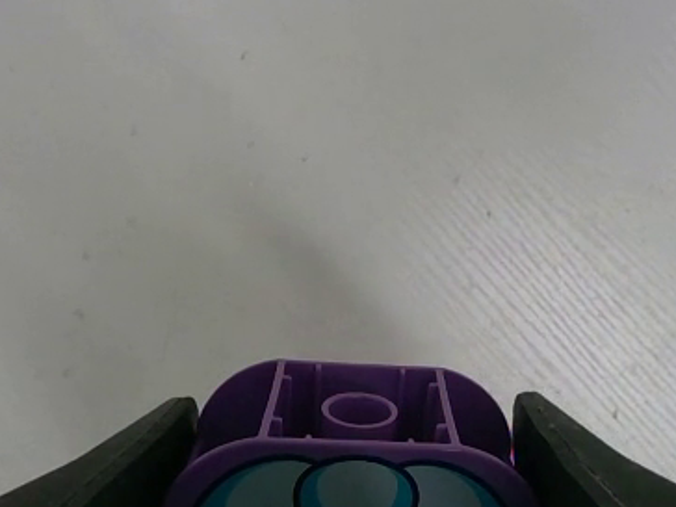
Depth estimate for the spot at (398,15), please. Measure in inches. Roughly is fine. Looks like 10in.
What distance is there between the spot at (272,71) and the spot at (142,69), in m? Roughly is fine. About 0.04m.
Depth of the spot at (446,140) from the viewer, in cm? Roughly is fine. Close to 25cm.
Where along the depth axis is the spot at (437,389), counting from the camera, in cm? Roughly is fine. Its depth is about 13cm.
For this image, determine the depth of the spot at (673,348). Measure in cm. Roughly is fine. 24cm or so.
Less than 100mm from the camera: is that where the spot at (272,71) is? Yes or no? No
